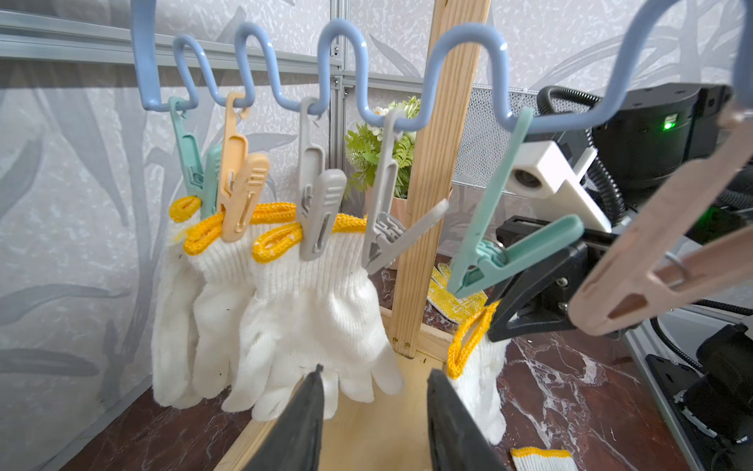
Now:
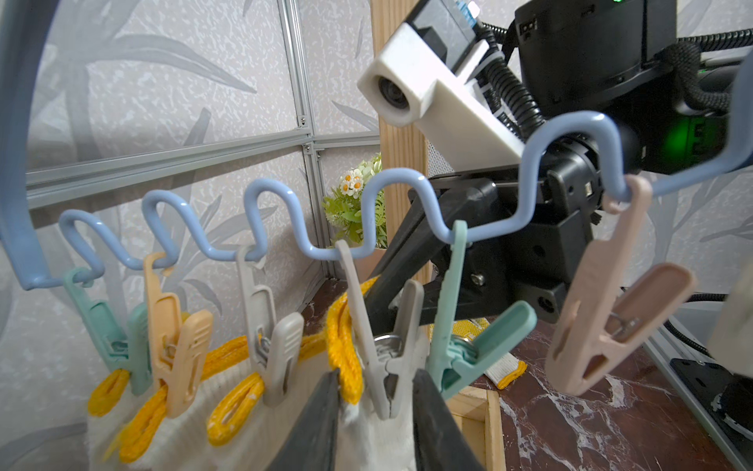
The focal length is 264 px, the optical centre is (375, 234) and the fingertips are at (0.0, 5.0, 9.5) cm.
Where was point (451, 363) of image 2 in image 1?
[477, 261]
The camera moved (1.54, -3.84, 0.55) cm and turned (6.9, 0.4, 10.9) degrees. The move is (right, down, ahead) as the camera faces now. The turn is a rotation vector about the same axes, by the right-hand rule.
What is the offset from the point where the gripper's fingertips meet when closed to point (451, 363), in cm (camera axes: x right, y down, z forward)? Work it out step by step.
Same point in image 1: (477, 261)
Lens distortion: small
Corrected for the turn = (477, 261) rotated by (-6.9, -0.4, -10.9) degrees = (483, 273)
Disparity in y = 273 − 363 = -90 px
Pixels from centre = 273 − 234 = 39 px
Depth = (focal length × move down − pixels from centre × move ahead) ÷ disparity = (264 × (-3.84) − 39 × 0.55) ÷ (-90) = (-1013.76 − 21.45) ÷ (-90) = -1035.21 ÷ (-90) = 11.5 cm
Right of the camera ≈ 3.3 cm
Down from the camera ≈ 5.2 cm
Offset = (right, down, depth) − fingertips = (3.3, 5.2, 11.5) − (0.0, 5.0, 9.5) = (3.3, 0.2, 2.0) cm
Is that point where the fingertips would close? no
